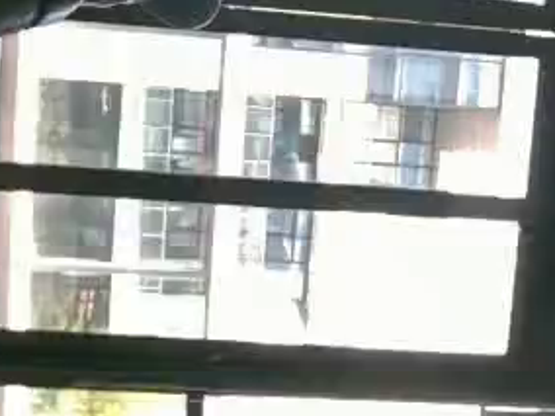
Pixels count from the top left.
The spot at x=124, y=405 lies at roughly 2.83m from the camera.
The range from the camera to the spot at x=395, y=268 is 2.76m.
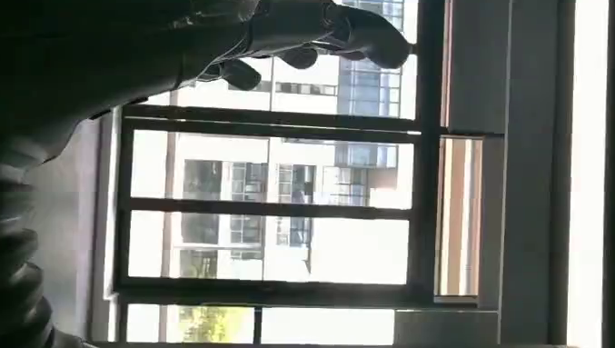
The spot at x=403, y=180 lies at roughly 2.75m from the camera.
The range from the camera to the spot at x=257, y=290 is 2.74m.
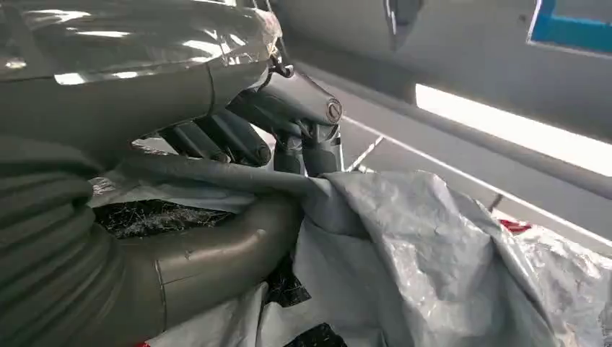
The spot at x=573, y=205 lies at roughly 1.86m from the camera.
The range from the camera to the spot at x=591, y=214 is 1.81m.
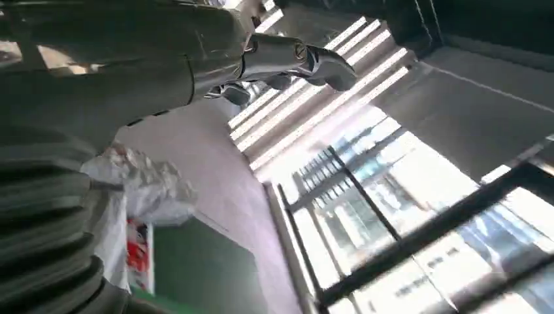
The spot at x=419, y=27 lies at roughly 2.83m from the camera.
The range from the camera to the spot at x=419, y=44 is 2.83m.
